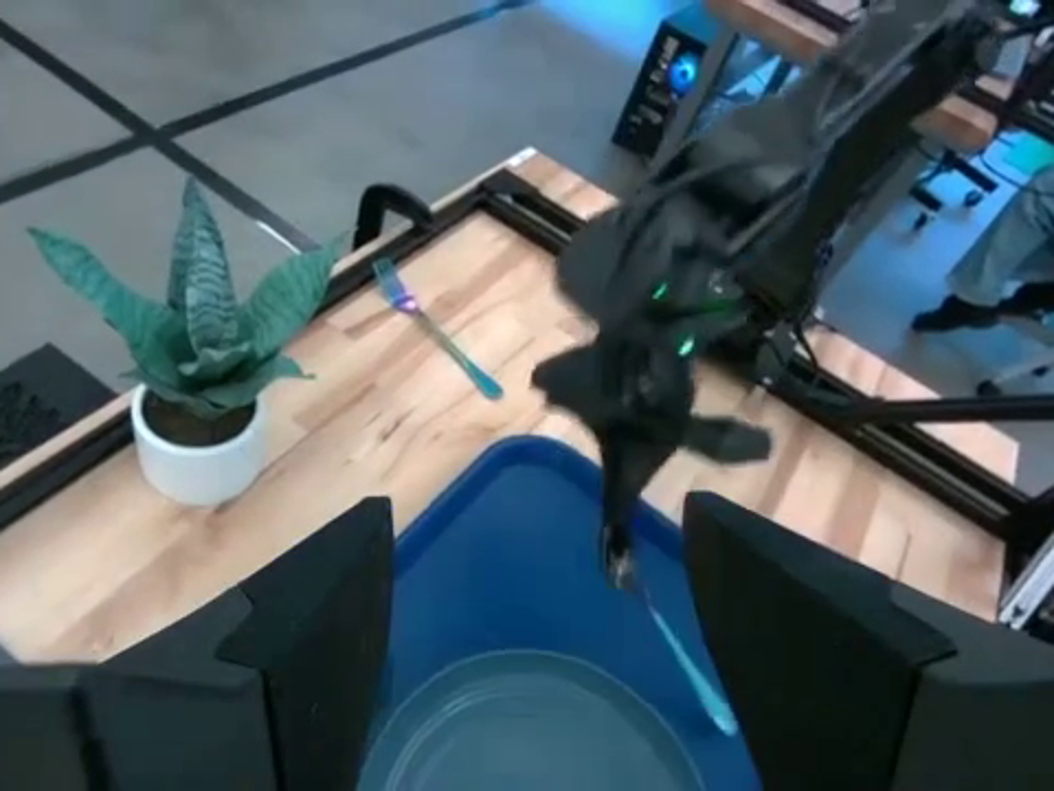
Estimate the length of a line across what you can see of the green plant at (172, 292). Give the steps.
True span ≈ 12.6 cm
Edge pixels: (135, 377), (209, 210)
Apparent span = sqrt((209 - 135)^2 + (377 - 210)^2) = 183 px
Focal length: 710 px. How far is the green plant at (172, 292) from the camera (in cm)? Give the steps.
Distance = focal length * true span / apparent span = 710 * 12.6 / 183 = 48.9 cm
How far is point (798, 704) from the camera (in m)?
0.075
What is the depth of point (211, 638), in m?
0.063
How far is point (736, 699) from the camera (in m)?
0.089
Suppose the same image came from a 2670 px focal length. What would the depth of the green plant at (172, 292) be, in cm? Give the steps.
Distance = focal length * true span / apparent span = 2670 * 12.6 / 183 = 183.8 cm
